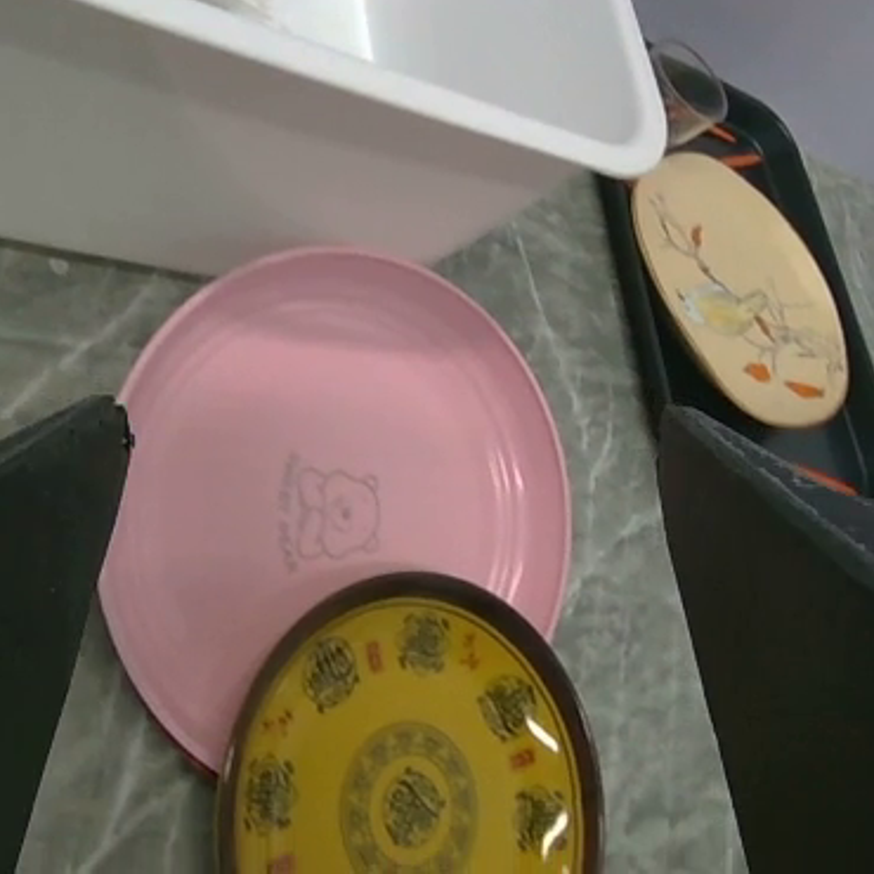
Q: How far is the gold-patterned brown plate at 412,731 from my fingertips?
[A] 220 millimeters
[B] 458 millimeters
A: A
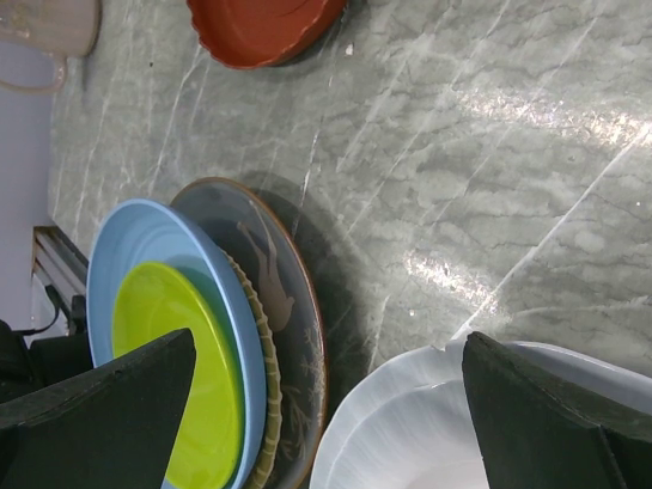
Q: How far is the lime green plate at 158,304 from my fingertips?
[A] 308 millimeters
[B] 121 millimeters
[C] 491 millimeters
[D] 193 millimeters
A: D
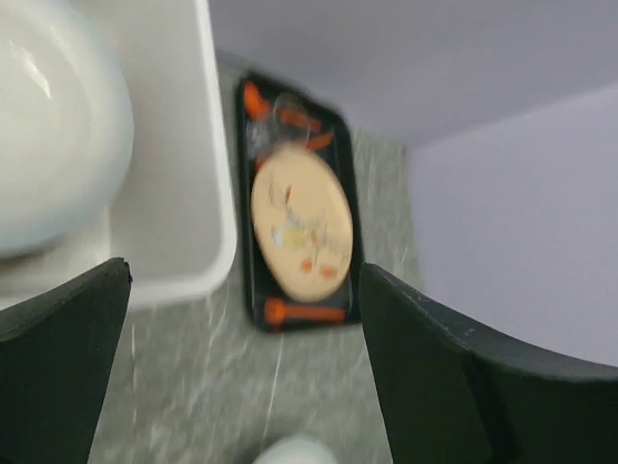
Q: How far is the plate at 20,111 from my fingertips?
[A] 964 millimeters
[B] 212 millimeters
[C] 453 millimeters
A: B
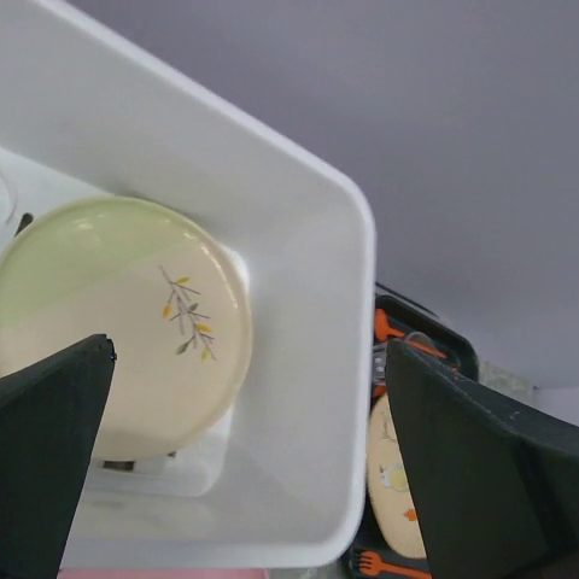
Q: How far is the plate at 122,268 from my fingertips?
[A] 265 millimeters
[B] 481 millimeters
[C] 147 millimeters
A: A
